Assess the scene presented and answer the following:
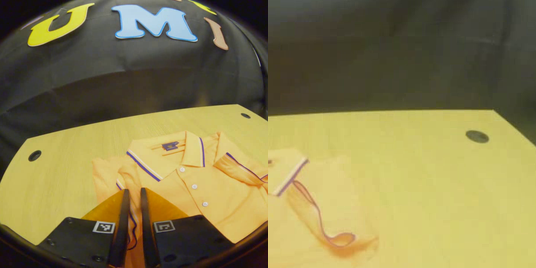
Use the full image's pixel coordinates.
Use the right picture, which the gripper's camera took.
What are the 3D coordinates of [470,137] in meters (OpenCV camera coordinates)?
(0.153, 0.006, 0.609)

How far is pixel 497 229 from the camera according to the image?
0.373 meters

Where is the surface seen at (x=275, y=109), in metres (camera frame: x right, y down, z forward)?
(-0.285, -0.070, 0.600)

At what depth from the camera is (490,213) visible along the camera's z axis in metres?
0.401

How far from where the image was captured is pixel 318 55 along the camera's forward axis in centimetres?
57.5

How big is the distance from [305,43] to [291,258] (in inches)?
18.92

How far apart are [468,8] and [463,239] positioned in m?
0.569

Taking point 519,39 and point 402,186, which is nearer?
point 402,186

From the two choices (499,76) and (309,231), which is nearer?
(309,231)

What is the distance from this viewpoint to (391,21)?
1.925ft

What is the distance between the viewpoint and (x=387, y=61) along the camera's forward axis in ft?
2.062

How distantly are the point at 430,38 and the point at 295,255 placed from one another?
57.2 centimetres

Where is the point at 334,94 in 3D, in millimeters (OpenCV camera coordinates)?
(-149, -105, 628)

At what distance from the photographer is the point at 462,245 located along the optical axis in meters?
0.340

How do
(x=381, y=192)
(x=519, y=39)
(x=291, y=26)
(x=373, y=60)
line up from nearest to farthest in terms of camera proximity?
(x=381, y=192), (x=291, y=26), (x=373, y=60), (x=519, y=39)

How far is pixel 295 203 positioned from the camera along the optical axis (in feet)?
1.127

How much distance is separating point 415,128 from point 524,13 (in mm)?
476

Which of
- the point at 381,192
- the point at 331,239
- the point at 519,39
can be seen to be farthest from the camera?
the point at 519,39

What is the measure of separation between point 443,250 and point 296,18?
552 millimetres

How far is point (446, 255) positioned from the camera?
0.323m

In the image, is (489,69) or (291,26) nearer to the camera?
(291,26)

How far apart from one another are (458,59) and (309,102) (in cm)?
38.1

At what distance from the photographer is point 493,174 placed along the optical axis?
19.52 inches
